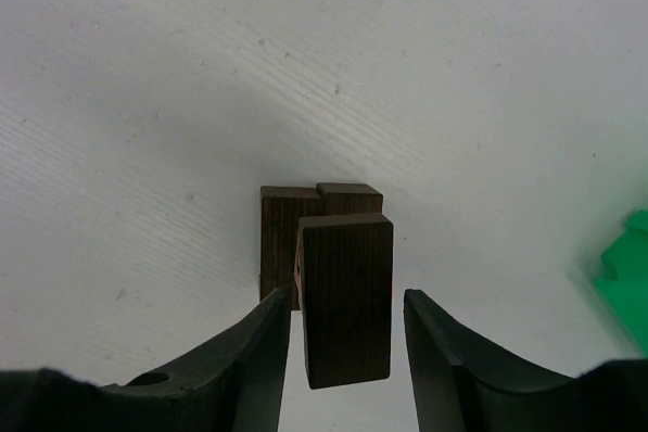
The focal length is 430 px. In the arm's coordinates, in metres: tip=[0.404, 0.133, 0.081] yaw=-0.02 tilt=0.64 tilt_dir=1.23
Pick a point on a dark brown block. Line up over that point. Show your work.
Dark brown block: at (345, 251)
Going straight down, the gripper lands at: (352, 287)
Gap right in the picture ≈ -0.006 m
Gap up in the picture ≈ 0.020 m
Picture right, in the arm's axes = (cos(yaw), sin(yaw)) = (cos(-0.02), sin(-0.02)) = (1.000, -0.020)
Picture up, in the arm's axes = (-sin(yaw), cos(yaw)) = (0.020, 1.000)
Move = gap right × picture right + gap up × picture up = -0.006 × (1.000, -0.020) + 0.020 × (0.020, 1.000) = (-0.006, 0.020) m
New position = tip + move = (0.404, 0.133) + (-0.006, 0.020) = (0.398, 0.153) m
Length of the move = √((-0.006)² + 0.020²) = 0.021 m
Lined up to begin with (within 0.02 m)? 0.021 ≥ 0.02, so no
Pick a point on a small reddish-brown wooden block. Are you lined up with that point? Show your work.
Small reddish-brown wooden block: at (343, 199)
Going straight down, the gripper lands at: (352, 287)
Gap right in the picture ≈ 0.011 m, ignoring height (the point only appears left of the landing spot because of the viewpoint)
Gap up in the picture ≈ 0.018 m
Picture right, in the arm's axes = (cos(yaw), sin(yaw)) = (cos(-0.02), sin(-0.02)) = (1.000, -0.020)
Picture up, in the arm's axes = (-sin(yaw), cos(yaw)) = (0.020, 1.000)
Move = gap right × picture right + gap up × picture up = 0.011 × (1.000, -0.020) + 0.018 × (0.020, 1.000) = (0.011, 0.018) m
New position = tip + move = (0.404, 0.133) + (0.011, 0.018) = (0.415, 0.151) m
Length of the move = √(0.011² + 0.018²) = 0.021 m
Lined up (within 0.02 m)? 0.021 ≥ 0.02, so no
